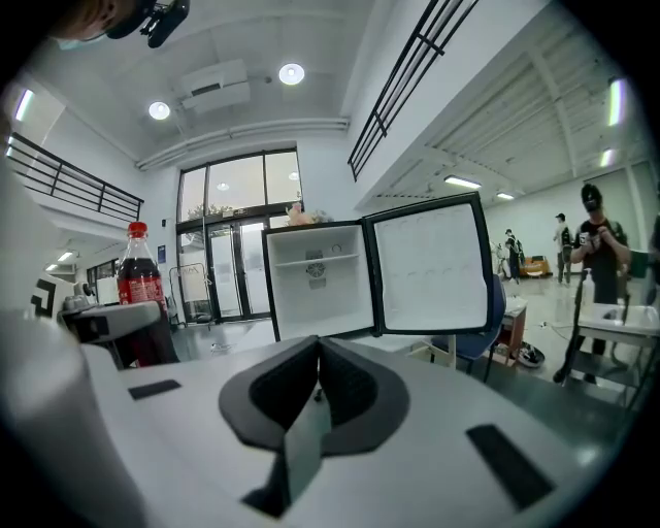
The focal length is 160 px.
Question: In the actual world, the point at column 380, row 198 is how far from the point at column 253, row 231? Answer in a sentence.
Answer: It comes to 341 cm.

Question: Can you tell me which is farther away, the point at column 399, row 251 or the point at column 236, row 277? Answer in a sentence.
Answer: The point at column 236, row 277 lies farther out.

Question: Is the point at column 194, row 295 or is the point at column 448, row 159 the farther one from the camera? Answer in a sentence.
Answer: The point at column 194, row 295 sits farther back.

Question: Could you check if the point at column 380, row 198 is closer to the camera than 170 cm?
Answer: No.

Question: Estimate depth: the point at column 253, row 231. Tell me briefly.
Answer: Maybe 372 cm.

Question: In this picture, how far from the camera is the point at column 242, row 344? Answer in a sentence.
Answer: The camera is 74 cm from the point at column 242, row 344.

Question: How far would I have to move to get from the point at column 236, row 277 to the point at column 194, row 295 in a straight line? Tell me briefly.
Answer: Somewhere around 141 cm.

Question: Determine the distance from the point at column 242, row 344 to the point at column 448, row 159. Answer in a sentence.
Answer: My estimate is 375 cm.

